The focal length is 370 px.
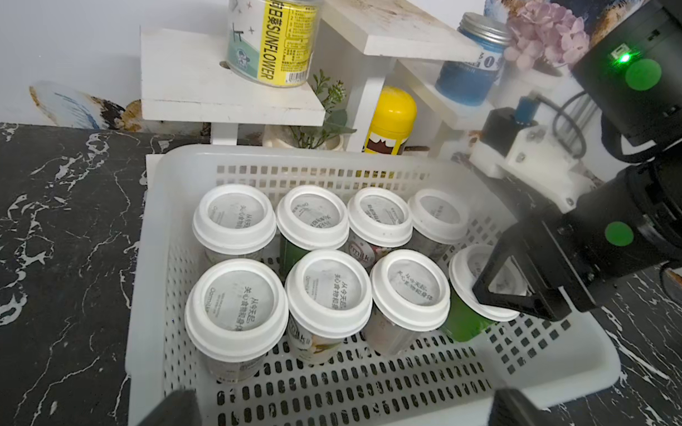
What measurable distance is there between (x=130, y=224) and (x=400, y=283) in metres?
0.287

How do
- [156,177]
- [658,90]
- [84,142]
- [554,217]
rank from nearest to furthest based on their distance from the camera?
[658,90], [554,217], [156,177], [84,142]

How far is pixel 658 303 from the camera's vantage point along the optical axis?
0.538 meters

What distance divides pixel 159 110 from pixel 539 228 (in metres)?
0.295

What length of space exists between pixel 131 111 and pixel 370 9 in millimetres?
358

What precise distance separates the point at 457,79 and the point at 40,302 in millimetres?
457

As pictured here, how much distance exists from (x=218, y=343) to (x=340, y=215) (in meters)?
0.162

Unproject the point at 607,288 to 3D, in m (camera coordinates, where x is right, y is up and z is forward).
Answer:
(0.185, -0.049, 0.258)

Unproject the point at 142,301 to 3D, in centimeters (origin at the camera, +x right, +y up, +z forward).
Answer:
(-11.7, -4.9, 22.6)

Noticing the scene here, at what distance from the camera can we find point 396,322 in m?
0.304

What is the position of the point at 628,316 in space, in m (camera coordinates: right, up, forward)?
(0.388, -0.129, 0.502)

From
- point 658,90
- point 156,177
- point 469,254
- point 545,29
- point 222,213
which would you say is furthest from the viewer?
point 545,29

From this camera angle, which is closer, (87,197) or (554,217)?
(554,217)

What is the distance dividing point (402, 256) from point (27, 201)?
1.249 ft

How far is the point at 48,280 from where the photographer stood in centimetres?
33.5

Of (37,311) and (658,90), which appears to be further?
(37,311)

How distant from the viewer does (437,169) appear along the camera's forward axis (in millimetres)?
440

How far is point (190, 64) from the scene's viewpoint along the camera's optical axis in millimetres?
335

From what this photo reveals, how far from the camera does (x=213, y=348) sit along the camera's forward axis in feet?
0.804

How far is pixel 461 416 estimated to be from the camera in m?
0.227

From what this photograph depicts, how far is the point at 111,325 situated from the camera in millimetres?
319

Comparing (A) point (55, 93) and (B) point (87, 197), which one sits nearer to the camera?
(B) point (87, 197)

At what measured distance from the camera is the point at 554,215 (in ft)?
0.886
